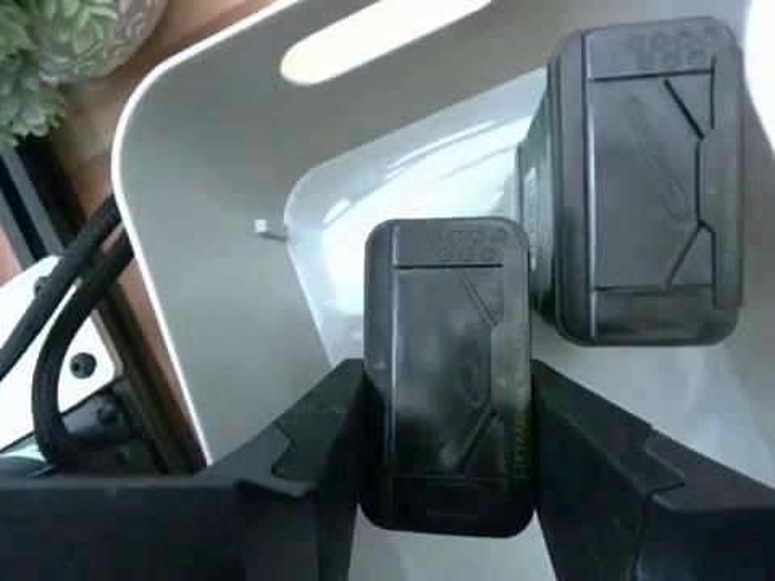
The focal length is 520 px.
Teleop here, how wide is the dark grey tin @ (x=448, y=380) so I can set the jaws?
approx. 2.9 centimeters
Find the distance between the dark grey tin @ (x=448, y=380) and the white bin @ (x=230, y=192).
approx. 9.9 centimeters
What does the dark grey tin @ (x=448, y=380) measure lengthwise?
approx. 5.6 centimeters
